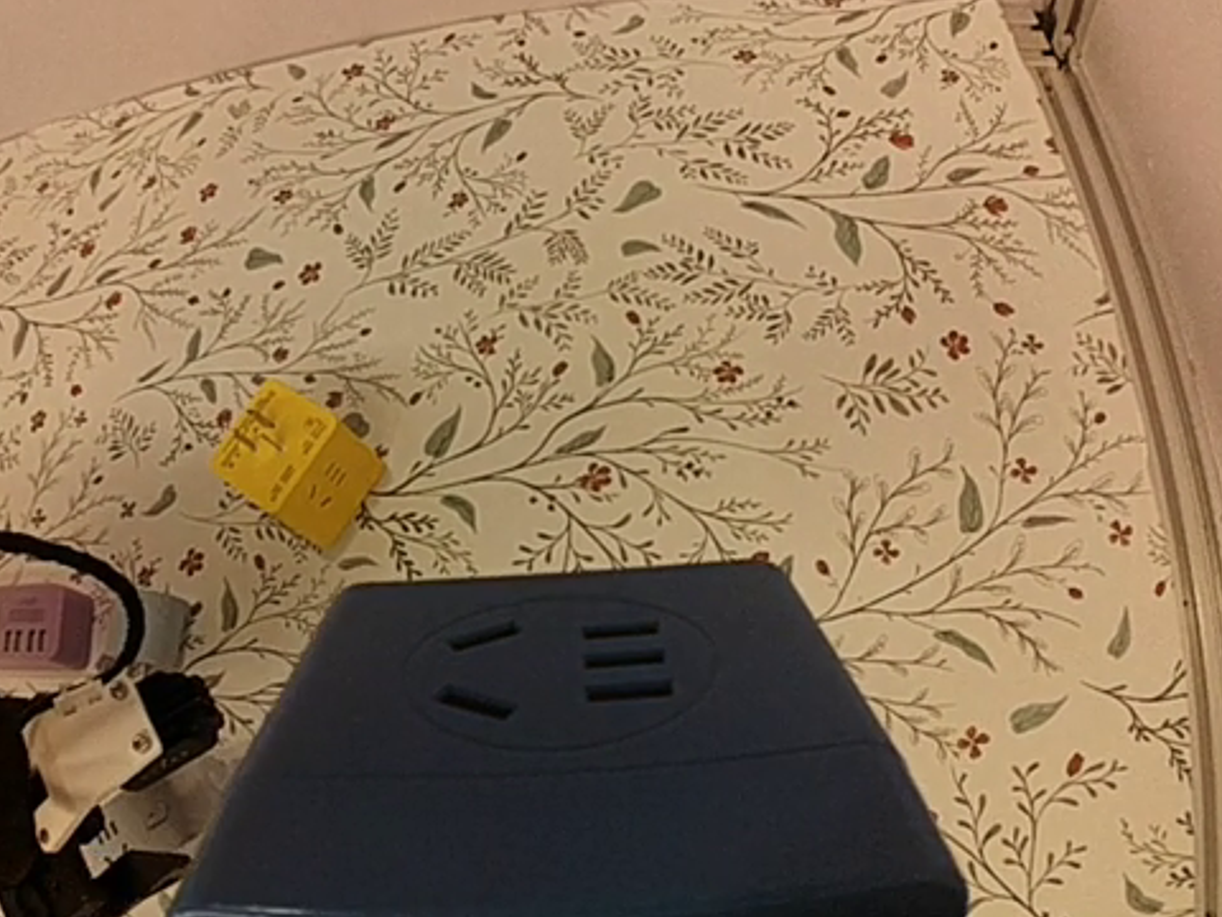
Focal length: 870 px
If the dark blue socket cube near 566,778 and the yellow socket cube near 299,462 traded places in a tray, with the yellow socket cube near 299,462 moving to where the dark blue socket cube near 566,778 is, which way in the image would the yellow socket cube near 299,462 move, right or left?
right
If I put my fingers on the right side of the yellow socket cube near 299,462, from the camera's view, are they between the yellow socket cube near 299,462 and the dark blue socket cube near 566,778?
yes
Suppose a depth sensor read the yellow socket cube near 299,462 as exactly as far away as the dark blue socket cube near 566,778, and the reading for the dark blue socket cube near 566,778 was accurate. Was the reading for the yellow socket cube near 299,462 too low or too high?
too low
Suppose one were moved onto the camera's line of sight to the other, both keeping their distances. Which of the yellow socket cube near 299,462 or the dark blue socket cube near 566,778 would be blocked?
the yellow socket cube
